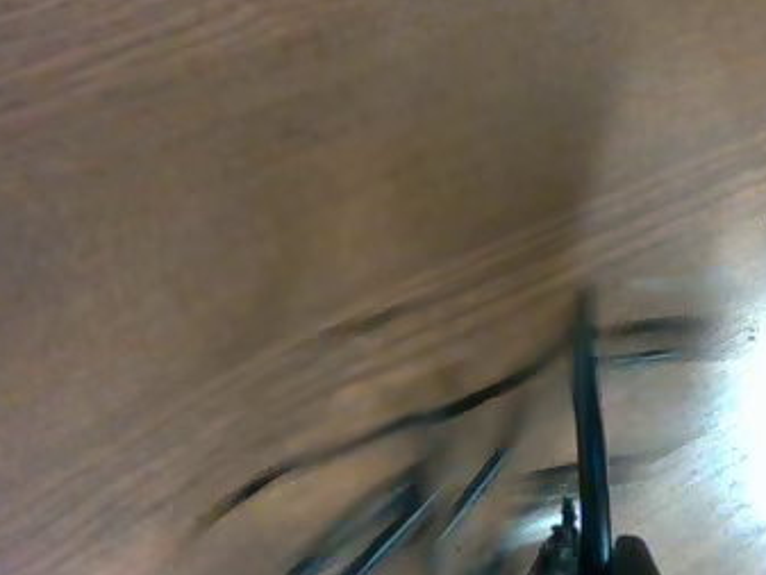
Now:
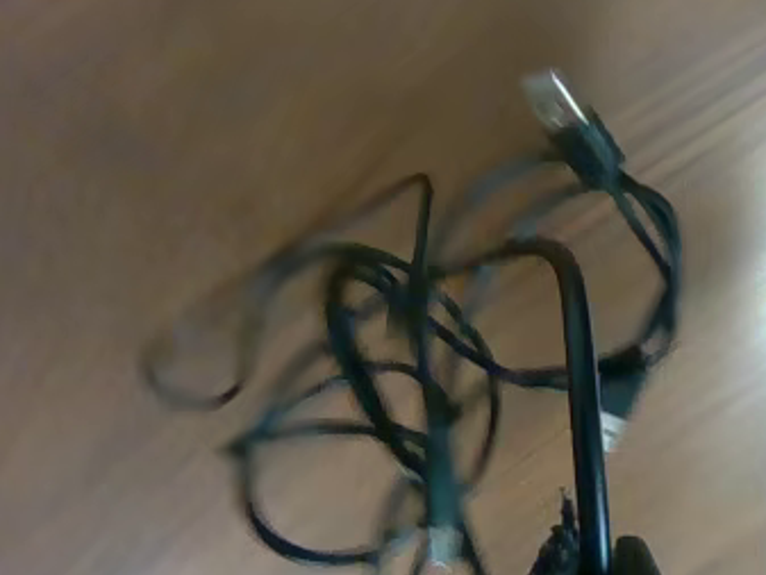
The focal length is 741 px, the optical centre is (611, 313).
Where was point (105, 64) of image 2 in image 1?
[215, 124]
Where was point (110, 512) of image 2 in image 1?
[118, 489]
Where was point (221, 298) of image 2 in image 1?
[259, 315]
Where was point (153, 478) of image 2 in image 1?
[164, 462]
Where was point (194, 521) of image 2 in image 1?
[189, 508]
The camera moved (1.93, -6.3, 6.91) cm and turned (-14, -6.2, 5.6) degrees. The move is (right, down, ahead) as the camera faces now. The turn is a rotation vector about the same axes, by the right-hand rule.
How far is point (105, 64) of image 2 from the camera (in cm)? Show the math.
Same point in image 1: (215, 124)
Lens distortion: small
Without the rotation = (215, 124) rotated by (14, 6.2, -5.6) degrees = (257, -30)
Shift in x = 257 - 105 = 152 px
Pixels from centre = 257 - 611 = -354 px
Depth = (focal length × move right - pixels from centre × move ahead) / shift = (741 × 1.93 - (-354) × 6.91) / 152 = (1430.13 - (-2446.14)) / 152 = 3876.27 / 152 = 25.5 cm
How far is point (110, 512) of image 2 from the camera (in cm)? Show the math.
Same point in image 1: (118, 489)
Lens distortion: small
Without the rotation = (118, 489) rotated by (14, 6.2, -5.6) degrees = (249, 339)
Shift in y = 339 - 512 = -173 px
Pixels from centre = 339 - 313 = 26 px
Depth = (focal length × move down - pixels from centre × move ahead) / shift = (741 × (-6.3) - 26 × 6.91) / (-173) = (-4668.3 - 179.66) / (-173) = -4847.96 / (-173) = 28.0 cm
